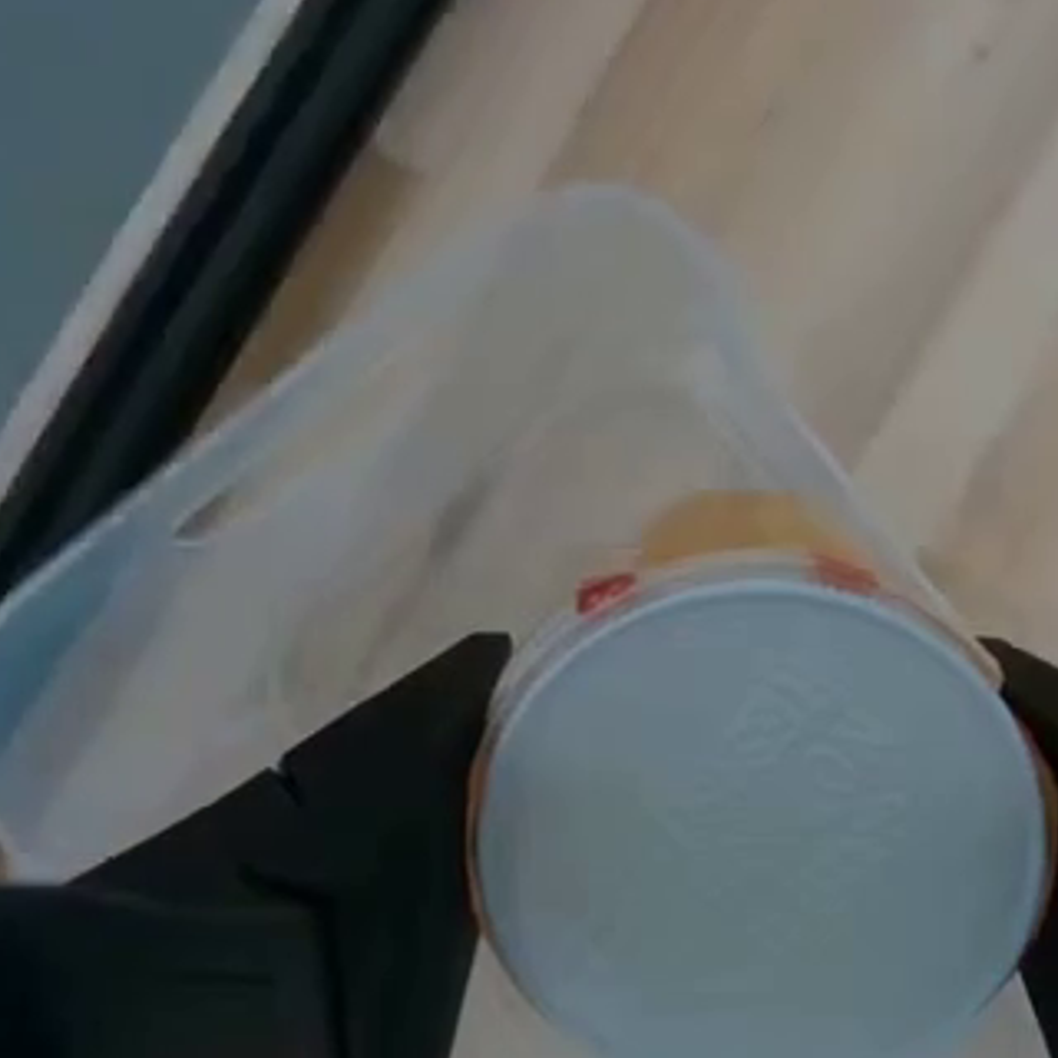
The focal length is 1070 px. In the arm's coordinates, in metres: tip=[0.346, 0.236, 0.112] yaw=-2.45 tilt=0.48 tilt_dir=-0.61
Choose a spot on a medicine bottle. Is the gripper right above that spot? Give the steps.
Medicine bottle: at (762, 818)
Where the gripper would land: (748, 699)
Error right in the image ≈ 0.002 m
Error up in the image ≈ -0.007 m
Image right, in the arm's axes = (cos(yaw), sin(yaw)) = (cos(-2.45), sin(-2.45)) = (-0.770, -0.638)
Image up, in the arm's axes = (-sin(yaw), cos(yaw)) = (0.638, -0.770)
Move = error right * image right + error up * image up = 0.002 * (-0.770, -0.638) + (-0.007) * (0.638, -0.770) = (-0.006, 0.004) m
Target = tip + move = (0.346, 0.236) + (-0.006, 0.004) = (0.340, 0.240) m
Length of the move = sqrt((-0.006)^2 + 0.004^2) = 0.007 m
Lined up (within 0.02 m)? 0.007 < 0.02, so yes
